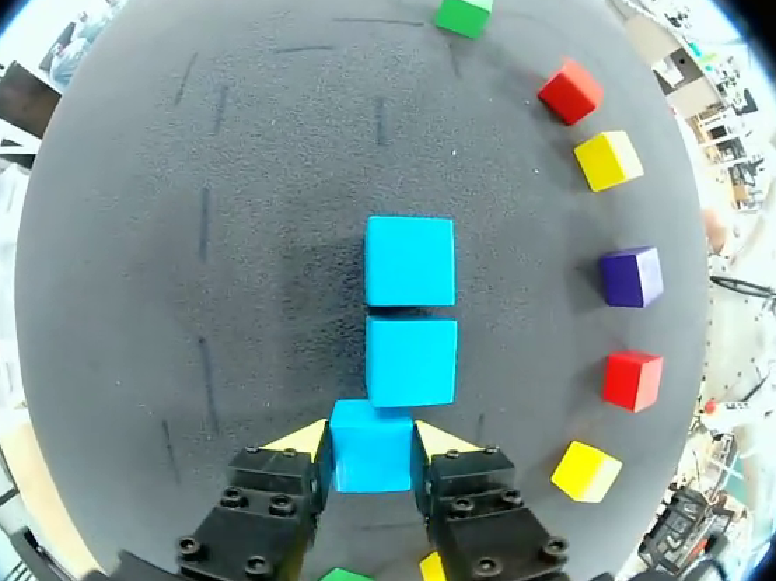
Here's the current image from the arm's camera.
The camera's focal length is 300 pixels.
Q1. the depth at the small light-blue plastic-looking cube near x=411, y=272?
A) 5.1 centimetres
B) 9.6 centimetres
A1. B

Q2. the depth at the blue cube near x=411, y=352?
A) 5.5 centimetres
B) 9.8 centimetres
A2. B

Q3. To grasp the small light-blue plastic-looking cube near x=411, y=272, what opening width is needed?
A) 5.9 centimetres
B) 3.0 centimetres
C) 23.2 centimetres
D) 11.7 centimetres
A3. B

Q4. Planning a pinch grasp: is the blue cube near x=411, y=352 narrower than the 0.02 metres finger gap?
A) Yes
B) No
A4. B

